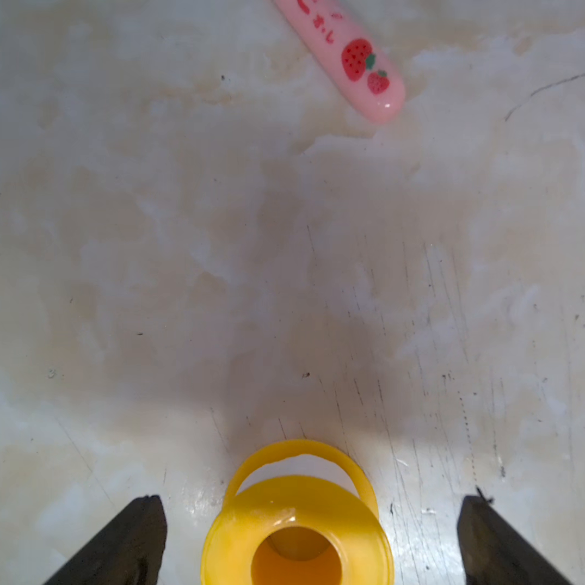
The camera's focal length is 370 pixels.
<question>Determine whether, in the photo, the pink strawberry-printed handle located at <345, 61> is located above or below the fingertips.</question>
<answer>above</answer>
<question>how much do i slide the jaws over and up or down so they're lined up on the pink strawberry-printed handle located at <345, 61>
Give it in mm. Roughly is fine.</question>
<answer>right: 14, up: 102</answer>
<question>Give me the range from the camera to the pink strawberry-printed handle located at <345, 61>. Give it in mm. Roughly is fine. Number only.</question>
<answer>110</answer>
